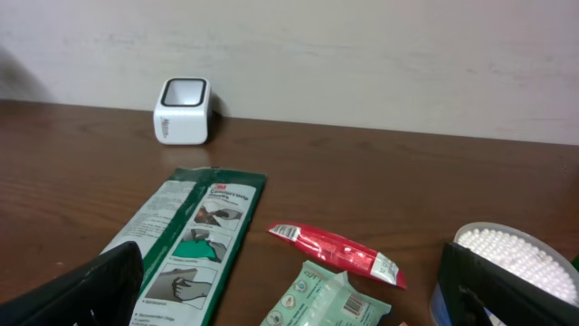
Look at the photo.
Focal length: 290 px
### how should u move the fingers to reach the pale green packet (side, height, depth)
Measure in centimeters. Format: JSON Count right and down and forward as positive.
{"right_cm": 3, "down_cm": 13, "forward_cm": 10}

